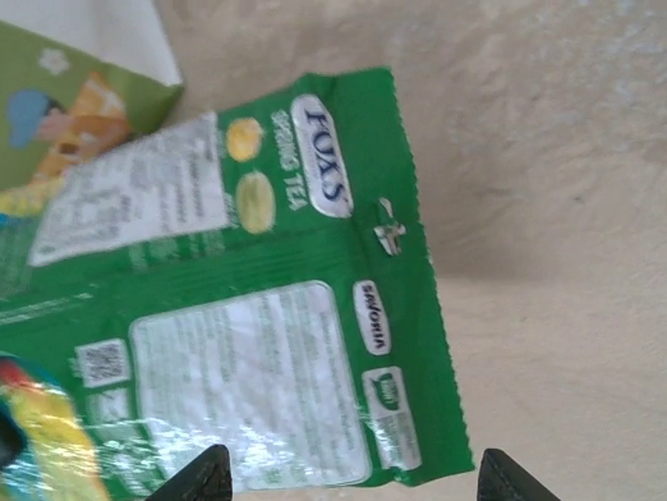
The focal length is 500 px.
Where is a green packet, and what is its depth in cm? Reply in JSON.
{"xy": [220, 281], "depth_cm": 13.2}
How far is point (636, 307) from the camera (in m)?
0.17
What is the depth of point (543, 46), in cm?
19.0
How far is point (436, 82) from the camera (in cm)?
21.8
